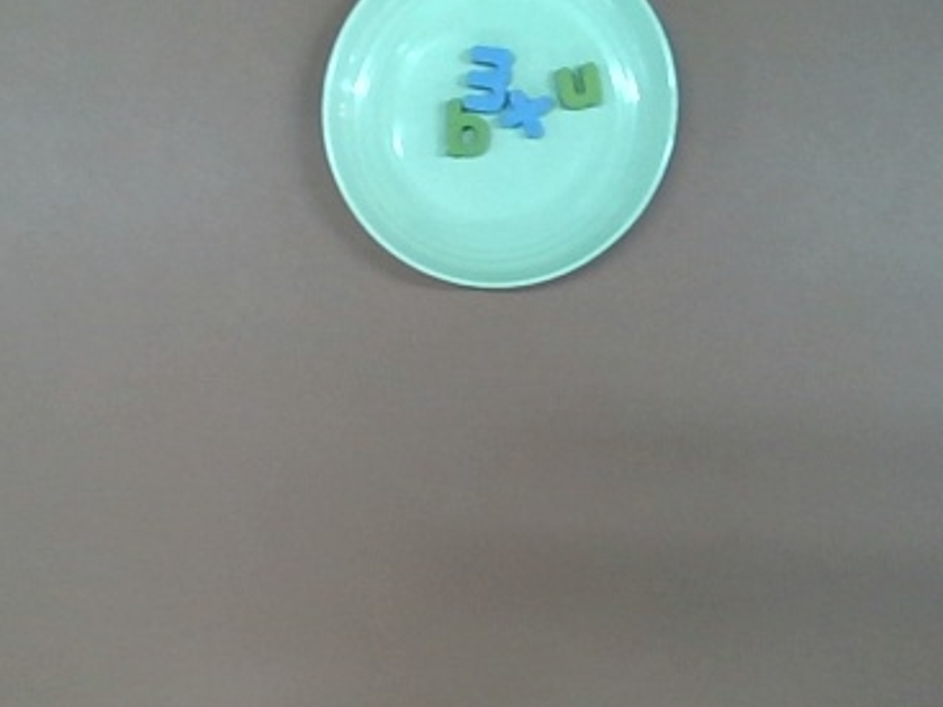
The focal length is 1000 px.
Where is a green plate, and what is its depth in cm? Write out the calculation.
Location: (504, 224)
Endpoints: (322, 107), (677, 107)
Size in pixels = 677 − 322 = 355 px
Real size ≈ 20.1 cm
Depth = focal length × real size ÷ size in pixels = 1000 × 20.1 ÷ 355 = 56.6 cm
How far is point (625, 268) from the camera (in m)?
0.598
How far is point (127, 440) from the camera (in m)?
0.628
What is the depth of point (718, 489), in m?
0.615
